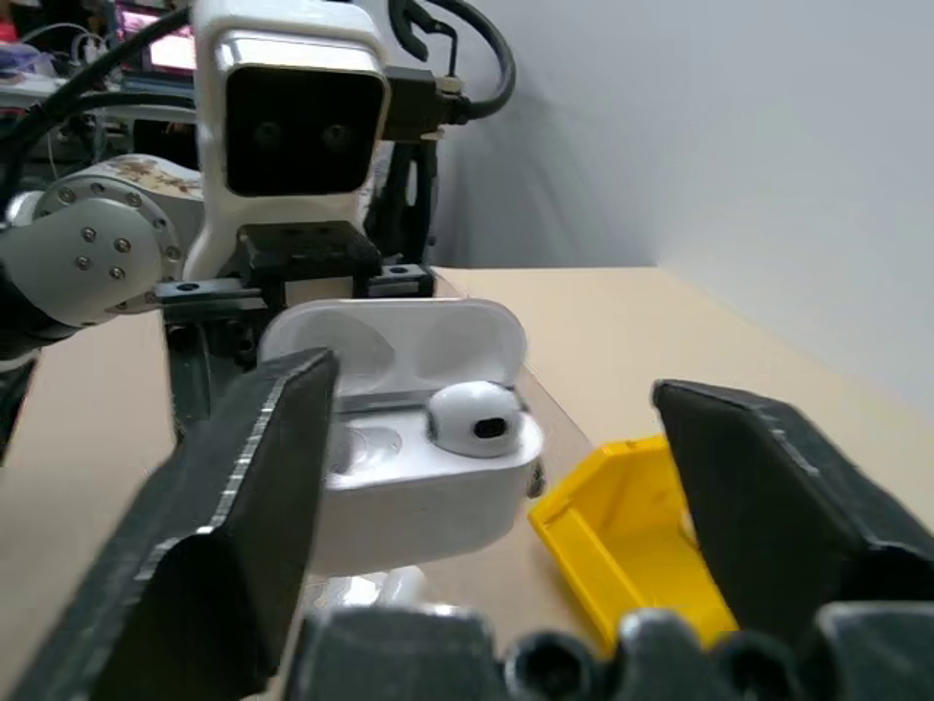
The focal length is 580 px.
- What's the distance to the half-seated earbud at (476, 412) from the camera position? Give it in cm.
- Approx. 11.2 cm
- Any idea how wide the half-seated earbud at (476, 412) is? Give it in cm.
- Approx. 1.8 cm
